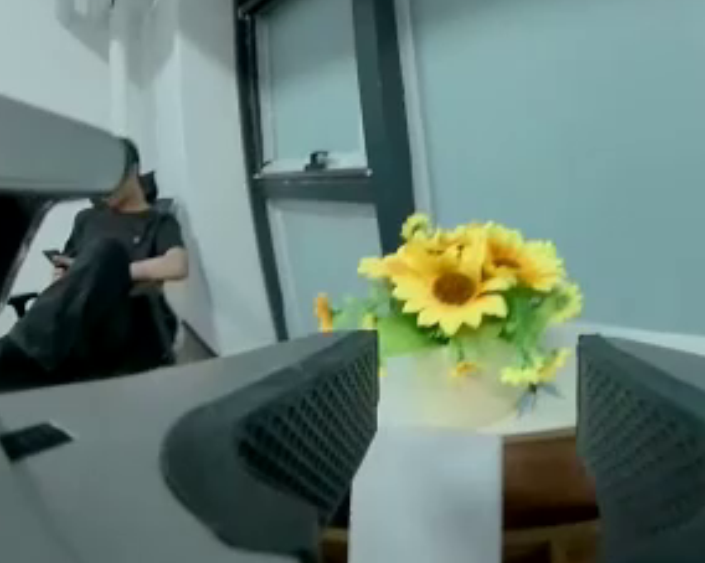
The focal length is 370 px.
Prompt: Measure how far the spot at pixel (x=192, y=226) and the sunflower bouquet near (x=470, y=281) are from each other. Reply in plain English.
Response: About 1.603 m apart.

Prompt: how far away is the spot at pixel (x=192, y=226) from the camera in this shot
Reply in plain English.
Response: The depth is 1.672 m.

Prompt: Quick one: the spot at pixel (x=157, y=6) or the sunflower bouquet near (x=470, y=281), which is farther out from the camera? Reply in plain English.
Response: The spot at pixel (x=157, y=6) lies farther out.

Prompt: What depth does the camera see the spot at pixel (x=259, y=291) at? Reply in plain English.
Response: Its depth is about 1.887 m.

Prompt: Check which of the spot at pixel (x=368, y=93) and the spot at pixel (x=587, y=328) is farther from the camera. Reply in plain English.
Response: The more distant is the spot at pixel (x=368, y=93).

Prompt: Of the two, the spot at pixel (x=492, y=331) and the spot at pixel (x=279, y=18), which is closest to the camera? Reply in plain English.
Response: Looks like the spot at pixel (x=492, y=331).

